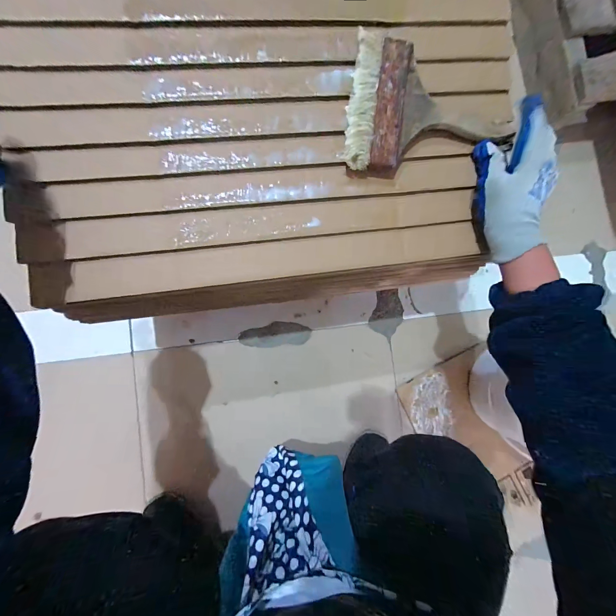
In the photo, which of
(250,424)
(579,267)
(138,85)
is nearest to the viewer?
(138,85)

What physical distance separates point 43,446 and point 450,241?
776mm

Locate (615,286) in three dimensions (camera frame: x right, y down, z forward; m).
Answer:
(0.684, -0.049, 0.632)

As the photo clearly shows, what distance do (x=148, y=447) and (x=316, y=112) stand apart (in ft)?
1.97

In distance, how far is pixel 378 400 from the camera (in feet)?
1.87

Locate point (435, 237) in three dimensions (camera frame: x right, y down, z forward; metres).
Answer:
(0.156, -0.087, 0.350)

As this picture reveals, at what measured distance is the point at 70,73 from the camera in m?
0.28

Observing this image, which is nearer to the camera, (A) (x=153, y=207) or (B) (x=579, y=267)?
(A) (x=153, y=207)

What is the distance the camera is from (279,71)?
30.9 centimetres

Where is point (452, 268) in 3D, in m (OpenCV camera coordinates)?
(0.194, -0.053, 0.380)

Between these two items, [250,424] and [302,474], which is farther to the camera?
[250,424]

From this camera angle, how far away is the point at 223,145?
31.1 centimetres

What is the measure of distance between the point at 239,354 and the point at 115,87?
16.70 inches

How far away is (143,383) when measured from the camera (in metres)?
0.53

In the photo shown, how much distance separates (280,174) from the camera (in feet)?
1.04

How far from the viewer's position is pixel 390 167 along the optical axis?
0.32m

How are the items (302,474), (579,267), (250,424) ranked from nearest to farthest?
(302,474), (250,424), (579,267)

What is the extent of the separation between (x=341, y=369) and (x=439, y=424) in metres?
0.22

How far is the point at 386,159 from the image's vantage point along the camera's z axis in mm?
313

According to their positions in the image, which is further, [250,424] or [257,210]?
[250,424]

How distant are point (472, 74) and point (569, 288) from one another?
0.32 m

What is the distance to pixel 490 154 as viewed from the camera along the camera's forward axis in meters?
0.32

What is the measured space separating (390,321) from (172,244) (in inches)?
16.96
